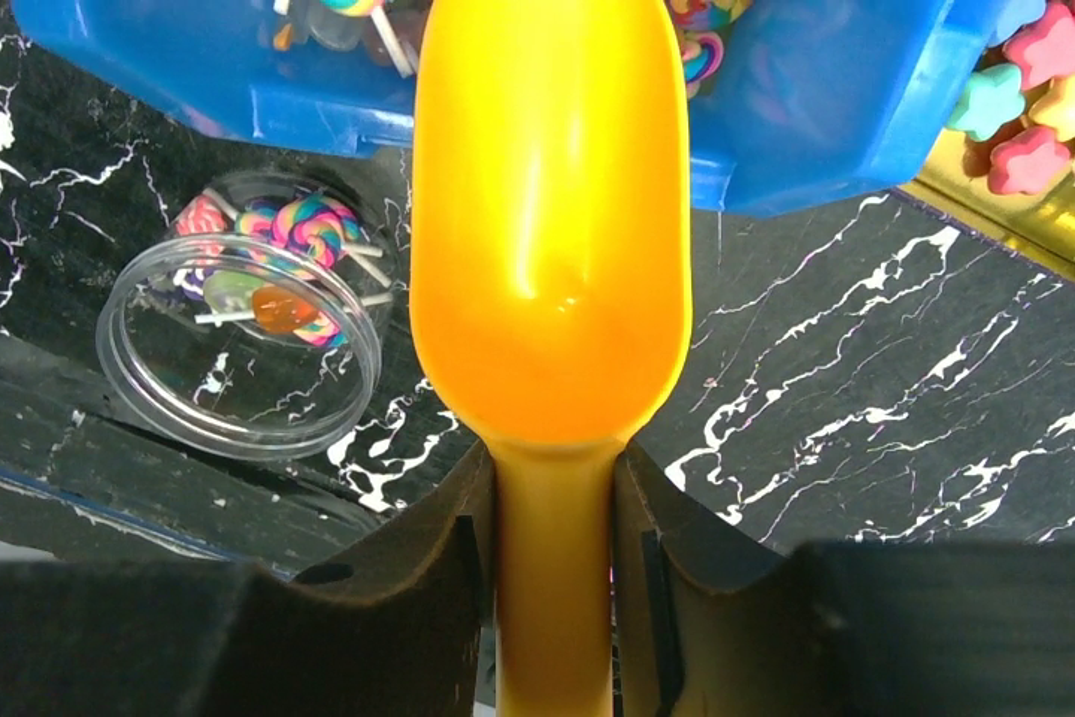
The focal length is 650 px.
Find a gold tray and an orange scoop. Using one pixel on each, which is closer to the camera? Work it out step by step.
Gold tray: pixel (1066, 223), depth ≈ 24.4 cm
Orange scoop: pixel (551, 223), depth ≈ 15.3 cm
Comparison: 15.3 < 24.4
Closer to the camera: orange scoop
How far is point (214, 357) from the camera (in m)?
0.28
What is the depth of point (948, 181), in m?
0.23
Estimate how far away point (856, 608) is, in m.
0.03
